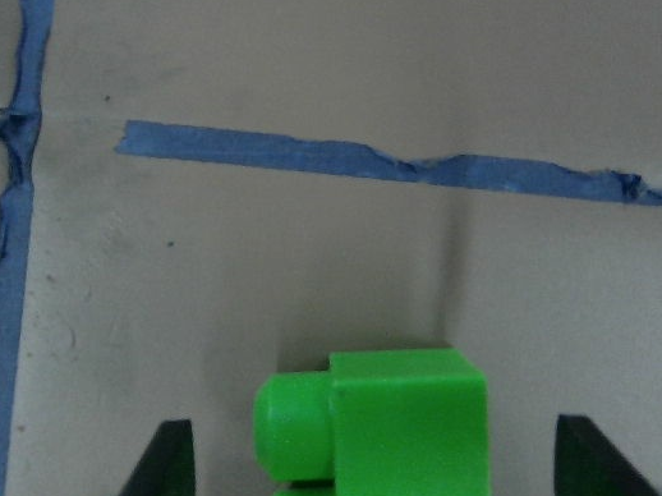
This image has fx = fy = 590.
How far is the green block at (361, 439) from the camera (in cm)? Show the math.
Real size ≈ 5.7 cm
Endpoints: (256, 444), (487, 435)
Size in the image = √((487 - 256)² + (444 - 435)²) = 231 px
Distance = focal length × real size / size in the image = 590 × 5.7 / 231 = 14.6 cm
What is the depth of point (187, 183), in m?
0.175
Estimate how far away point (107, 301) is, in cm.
17.5
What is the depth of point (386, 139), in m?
0.177
